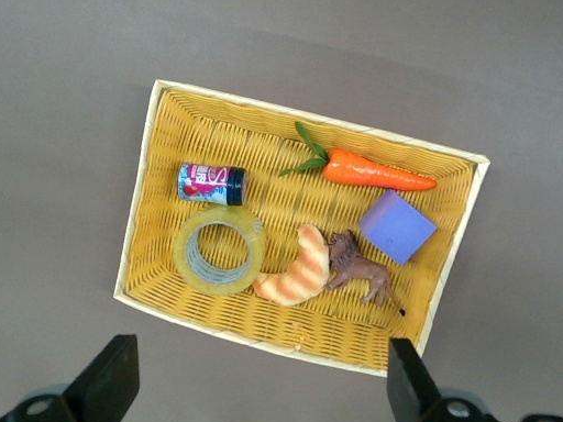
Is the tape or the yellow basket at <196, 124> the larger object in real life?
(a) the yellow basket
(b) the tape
a
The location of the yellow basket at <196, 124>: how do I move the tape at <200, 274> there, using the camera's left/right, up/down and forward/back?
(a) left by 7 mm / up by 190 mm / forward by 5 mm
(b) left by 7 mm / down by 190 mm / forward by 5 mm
a
